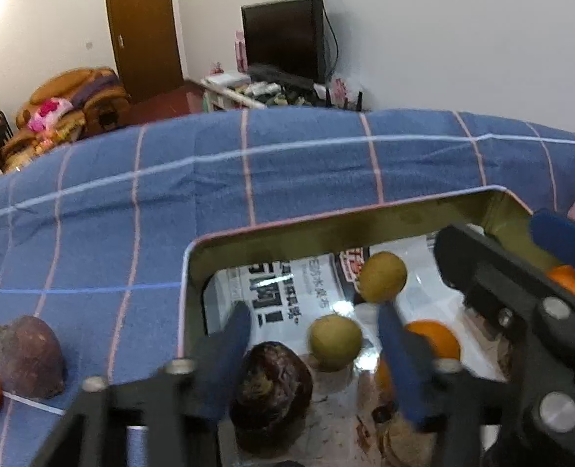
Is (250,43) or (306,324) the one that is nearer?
(306,324)

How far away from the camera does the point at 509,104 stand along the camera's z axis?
2.373ft

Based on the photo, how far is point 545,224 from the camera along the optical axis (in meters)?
0.095

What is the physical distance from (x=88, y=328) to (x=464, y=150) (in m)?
0.302

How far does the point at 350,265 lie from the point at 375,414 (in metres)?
0.088

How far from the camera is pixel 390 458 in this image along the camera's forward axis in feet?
0.323

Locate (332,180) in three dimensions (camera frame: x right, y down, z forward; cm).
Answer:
(3.1, -3.6, 20.3)

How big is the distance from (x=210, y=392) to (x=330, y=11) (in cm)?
162.1

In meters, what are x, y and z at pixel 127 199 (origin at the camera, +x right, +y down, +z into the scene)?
(-0.125, -0.026, 0.210)

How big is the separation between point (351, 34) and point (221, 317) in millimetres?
1447

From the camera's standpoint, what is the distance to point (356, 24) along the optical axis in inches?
43.83

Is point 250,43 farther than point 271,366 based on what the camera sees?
Yes

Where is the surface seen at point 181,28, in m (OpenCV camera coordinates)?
(-1.510, -2.757, 3.212)

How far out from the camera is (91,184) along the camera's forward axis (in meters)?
0.213

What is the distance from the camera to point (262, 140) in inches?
8.27

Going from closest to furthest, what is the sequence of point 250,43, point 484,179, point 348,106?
point 484,179
point 348,106
point 250,43

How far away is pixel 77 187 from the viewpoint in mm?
214

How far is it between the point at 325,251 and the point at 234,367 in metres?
0.103

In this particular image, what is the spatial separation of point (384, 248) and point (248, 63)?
1989 mm

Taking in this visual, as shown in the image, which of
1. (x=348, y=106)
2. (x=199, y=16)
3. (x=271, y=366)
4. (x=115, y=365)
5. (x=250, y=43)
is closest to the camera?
(x=271, y=366)

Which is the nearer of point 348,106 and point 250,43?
point 348,106

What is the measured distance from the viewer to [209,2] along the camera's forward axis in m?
2.257

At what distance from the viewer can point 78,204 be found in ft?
0.696
